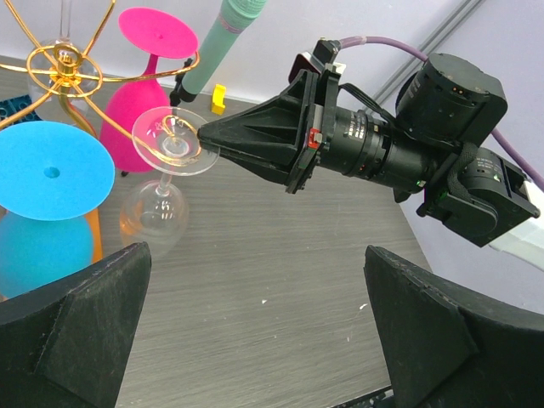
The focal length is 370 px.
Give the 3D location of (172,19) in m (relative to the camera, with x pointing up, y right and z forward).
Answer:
(0.185, -0.101, 0.365)

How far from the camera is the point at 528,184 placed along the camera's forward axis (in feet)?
1.113

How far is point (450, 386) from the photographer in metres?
0.083

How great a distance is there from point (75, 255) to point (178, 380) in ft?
0.998

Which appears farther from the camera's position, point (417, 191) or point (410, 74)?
point (410, 74)

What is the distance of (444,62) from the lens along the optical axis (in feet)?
0.918

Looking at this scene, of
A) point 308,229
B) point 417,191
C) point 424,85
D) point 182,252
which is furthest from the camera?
point 308,229

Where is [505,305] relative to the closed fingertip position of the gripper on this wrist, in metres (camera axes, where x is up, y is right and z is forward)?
(-0.005, 0.061, -0.063)

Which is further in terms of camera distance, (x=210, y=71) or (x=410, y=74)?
(x=410, y=74)

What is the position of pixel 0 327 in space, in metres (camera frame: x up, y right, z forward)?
(-0.022, -0.049, 0.064)

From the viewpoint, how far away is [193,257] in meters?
0.626

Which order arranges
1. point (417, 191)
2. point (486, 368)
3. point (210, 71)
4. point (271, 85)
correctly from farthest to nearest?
point (271, 85) → point (210, 71) → point (417, 191) → point (486, 368)

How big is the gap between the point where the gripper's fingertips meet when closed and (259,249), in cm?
56.1

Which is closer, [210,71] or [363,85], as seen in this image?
[210,71]

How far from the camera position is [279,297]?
2.194 ft

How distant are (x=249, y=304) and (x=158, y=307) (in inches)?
6.16

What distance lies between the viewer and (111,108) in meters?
0.402

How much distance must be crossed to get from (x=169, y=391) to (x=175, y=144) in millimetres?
372

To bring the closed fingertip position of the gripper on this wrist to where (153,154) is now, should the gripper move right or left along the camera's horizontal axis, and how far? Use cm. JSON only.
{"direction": "left", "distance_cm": 8.7}

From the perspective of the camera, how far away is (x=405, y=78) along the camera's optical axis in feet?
3.444

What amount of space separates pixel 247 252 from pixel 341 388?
0.287 metres

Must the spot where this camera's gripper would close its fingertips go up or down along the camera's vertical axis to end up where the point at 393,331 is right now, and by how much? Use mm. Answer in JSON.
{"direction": "down", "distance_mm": 22}

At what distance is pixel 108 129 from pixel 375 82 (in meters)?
0.863

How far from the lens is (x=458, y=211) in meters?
0.315

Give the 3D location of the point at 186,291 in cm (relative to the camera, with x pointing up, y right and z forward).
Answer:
(-14.2, -13.8, 58.7)

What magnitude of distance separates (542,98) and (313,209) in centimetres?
53.2

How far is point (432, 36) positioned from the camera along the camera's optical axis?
3.159 ft
